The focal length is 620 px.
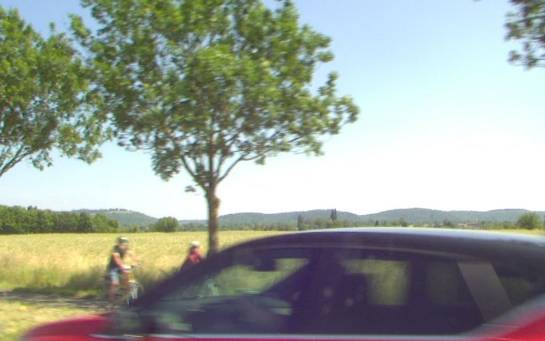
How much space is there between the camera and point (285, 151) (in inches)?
670

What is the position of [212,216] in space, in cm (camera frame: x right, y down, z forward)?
(-179, 135, 1874)

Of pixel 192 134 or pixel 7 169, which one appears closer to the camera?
pixel 192 134

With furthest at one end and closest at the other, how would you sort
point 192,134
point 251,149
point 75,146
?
point 75,146 → point 251,149 → point 192,134

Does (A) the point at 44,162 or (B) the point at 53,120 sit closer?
(B) the point at 53,120

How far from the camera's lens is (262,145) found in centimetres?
1962

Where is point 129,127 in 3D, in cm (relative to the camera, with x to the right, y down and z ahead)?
(-458, -128, 2038)

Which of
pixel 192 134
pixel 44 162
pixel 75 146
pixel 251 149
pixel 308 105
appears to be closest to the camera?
pixel 192 134

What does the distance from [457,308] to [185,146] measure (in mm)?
18320

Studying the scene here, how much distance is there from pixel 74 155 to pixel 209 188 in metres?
12.9

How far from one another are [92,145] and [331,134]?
531 inches

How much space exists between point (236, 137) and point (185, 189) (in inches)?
89.0

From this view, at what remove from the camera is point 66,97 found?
90.3 ft

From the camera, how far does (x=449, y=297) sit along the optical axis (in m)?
2.21

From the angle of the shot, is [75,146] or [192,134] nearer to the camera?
[192,134]

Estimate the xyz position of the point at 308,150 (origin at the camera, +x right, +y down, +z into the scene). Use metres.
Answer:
(1.00, -0.52, 17.10)

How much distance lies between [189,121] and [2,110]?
639 inches

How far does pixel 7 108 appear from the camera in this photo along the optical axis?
30.5m

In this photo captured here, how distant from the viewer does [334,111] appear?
65.8ft

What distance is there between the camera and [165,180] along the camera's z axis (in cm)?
2192

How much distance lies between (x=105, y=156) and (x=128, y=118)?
12.4 metres

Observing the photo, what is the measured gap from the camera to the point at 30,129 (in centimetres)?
3109

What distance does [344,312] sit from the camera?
2855mm
